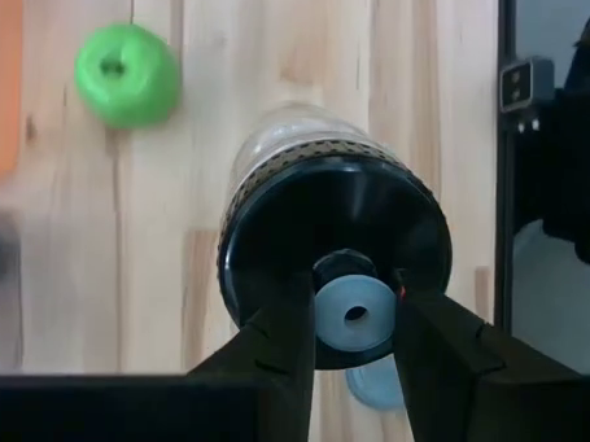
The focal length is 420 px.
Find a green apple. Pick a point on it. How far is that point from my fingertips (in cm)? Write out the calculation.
Where the fingertips would meet: at (354, 285), depth ≈ 11.0 cm
Green apple: at (126, 61), depth ≈ 31.2 cm
Forward = object depth − fingertip depth = 31.2 − 11.0 = 20.2 cm
Right of the fingertips ≈ -15.2 cm
Down from the fingertips ≈ -13.2 cm
Distance = √(forward² + right² + down²) = √(20.2² + (-15.2)² + (-13.2)²) = 28.5 cm
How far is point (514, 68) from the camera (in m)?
0.411
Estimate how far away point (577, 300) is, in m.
1.433
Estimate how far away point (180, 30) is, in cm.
38.2
